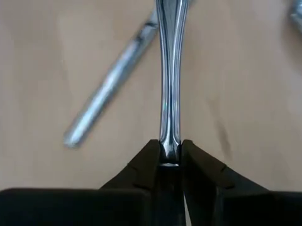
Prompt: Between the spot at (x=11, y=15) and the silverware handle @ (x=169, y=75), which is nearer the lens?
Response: silverware handle @ (x=169, y=75)

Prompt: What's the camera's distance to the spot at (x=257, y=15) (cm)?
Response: 15.7

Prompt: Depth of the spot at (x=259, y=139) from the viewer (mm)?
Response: 134

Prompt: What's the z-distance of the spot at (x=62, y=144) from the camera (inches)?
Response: 6.0

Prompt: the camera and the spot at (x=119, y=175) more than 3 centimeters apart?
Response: Yep.

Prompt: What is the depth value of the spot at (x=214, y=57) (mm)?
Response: 153

